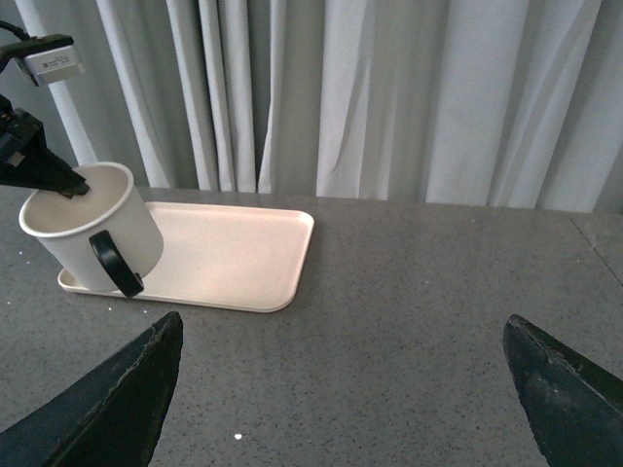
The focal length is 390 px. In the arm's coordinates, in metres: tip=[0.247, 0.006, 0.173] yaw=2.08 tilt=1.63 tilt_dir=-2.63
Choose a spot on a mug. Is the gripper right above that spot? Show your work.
Mug: pixel (102, 233)
Spot straight below the gripper: below the picture
Error right in the picture ≈ -0.187 m
Error up in the picture ≈ 0.210 m
Picture right, in the arm's axes = (cos(yaw), sin(yaw)) = (cos(2.08), sin(2.08)) = (-0.487, 0.873)
Picture up, in the arm's axes = (-sin(yaw), cos(yaw)) = (-0.873, -0.487)
Move = error right * picture right + error up * picture up = -0.187 * (-0.487, 0.873) + 0.210 * (-0.873, -0.487) = (-0.092, -0.266) m
New position = tip + move = (0.247, 0.006) + (-0.092, -0.266) = (0.155, -0.260) m
Distance to move = sqrt((-0.092)^2 + (-0.266)^2) = 0.281 m
Lined up (within 0.02 m)? 0.281 >= 0.02, so no
